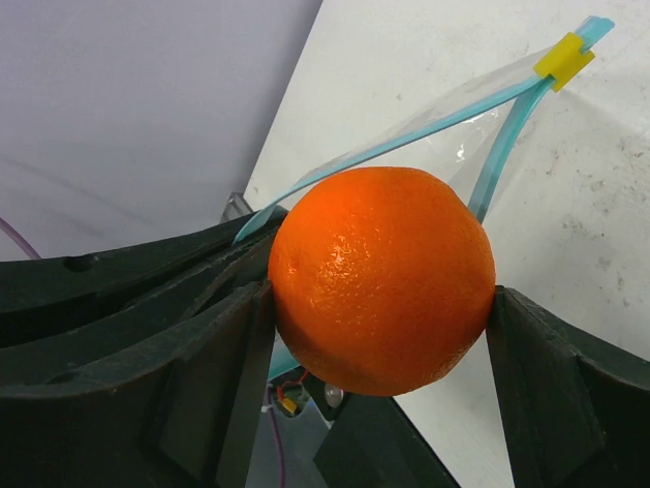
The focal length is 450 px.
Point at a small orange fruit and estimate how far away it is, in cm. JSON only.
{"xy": [382, 263], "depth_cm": 12.0}
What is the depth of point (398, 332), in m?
0.120
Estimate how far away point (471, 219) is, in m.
0.134
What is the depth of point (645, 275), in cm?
29.1
